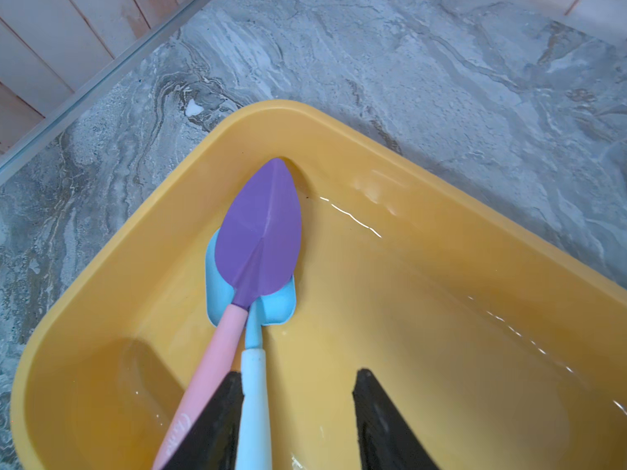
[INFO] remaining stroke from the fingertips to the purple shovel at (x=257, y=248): 4.5 inches.
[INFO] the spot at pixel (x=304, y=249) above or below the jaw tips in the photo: Above.
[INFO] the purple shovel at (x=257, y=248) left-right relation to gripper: Left.
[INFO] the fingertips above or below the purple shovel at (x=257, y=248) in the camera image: Below.
